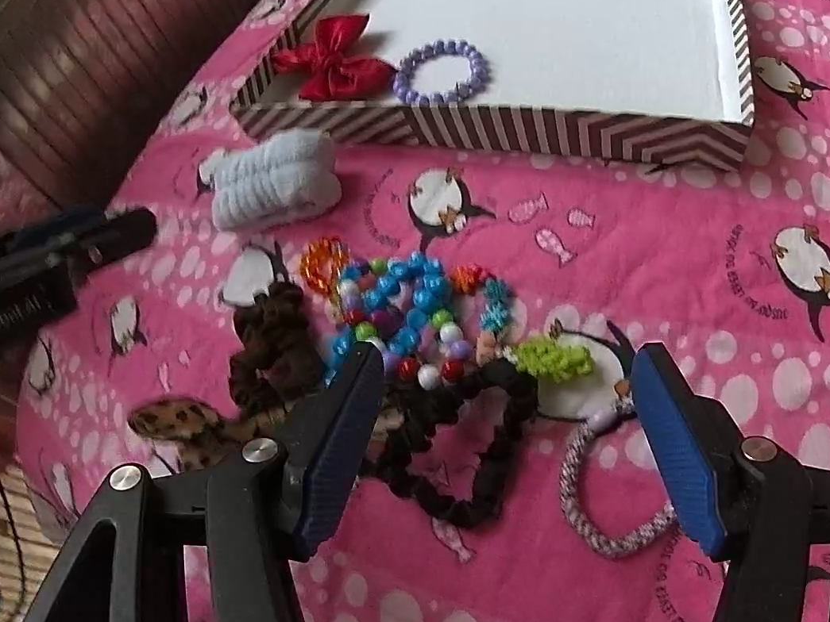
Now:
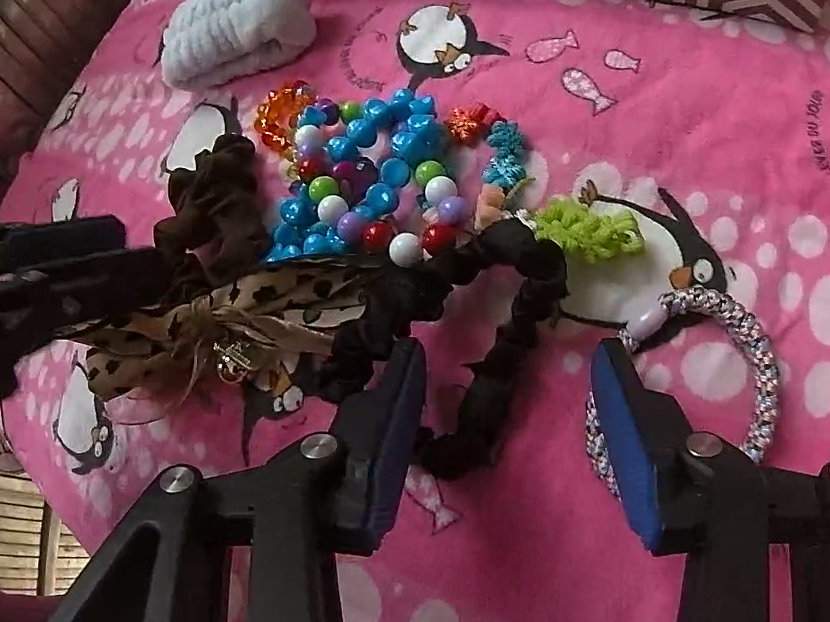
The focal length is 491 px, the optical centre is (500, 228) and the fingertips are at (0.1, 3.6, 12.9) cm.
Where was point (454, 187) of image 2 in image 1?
[460, 331]
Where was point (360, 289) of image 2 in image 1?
[398, 404]
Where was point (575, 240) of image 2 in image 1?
[545, 368]
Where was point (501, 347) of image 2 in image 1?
[498, 440]
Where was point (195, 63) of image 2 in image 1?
[243, 215]
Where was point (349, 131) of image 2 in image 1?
[380, 286]
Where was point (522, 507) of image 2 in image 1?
[517, 546]
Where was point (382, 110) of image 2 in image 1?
[403, 270]
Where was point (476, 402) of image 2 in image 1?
[483, 477]
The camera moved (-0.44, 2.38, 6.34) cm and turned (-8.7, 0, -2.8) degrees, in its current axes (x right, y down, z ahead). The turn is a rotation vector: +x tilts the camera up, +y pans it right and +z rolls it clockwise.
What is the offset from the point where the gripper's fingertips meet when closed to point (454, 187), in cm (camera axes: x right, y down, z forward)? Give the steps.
Match in image 1: (460, 331)
Lens distortion: small
Corrected for the turn = (460, 331) rotated by (8.7, 0, 2.8) degrees = (458, 253)
Disparity in y = 253 - 187 = 66 px
Pixels from centre = 253 - 228 = 25 px
Depth = (focal length * move down - pixels from centre * move ahead) / disparity = (491 * 2.38 - 25 * 6.34) / 66 = (1168.58 - 158.5) / 66 = 1010.08 / 66 = 15.3 cm
Right of the camera = (x - centre x) * depth / focal length = (454 - 500) * 15.3 / 491 = -1.4 cm
Down from the camera = (y - centre y) * depth / focal length = (187 - 228) * 15.3 / 491 = -1.3 cm
Offset = (right, down, depth) - fingertips = (-1.4, -1.3, 15.3) - (0.1, 3.6, 12.9) = (-1.5, -4.9, 2.4) cm
Between the fingers? no
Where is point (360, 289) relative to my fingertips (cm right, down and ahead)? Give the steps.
Match in image 1: (398, 404)
Lens distortion: too large to triangulate
Depth by eye ≈ 13.8 cm
Right of the camera ≈ -4.1 cm
Down from the camera ≈ 1.8 cm
Offset = (right, down, depth) - fingertips = (-4.1, 1.8, 13.8) - (0.1, 3.6, 12.9) = (-4.2, -1.8, 0.9) cm
Between the fingers? maybe
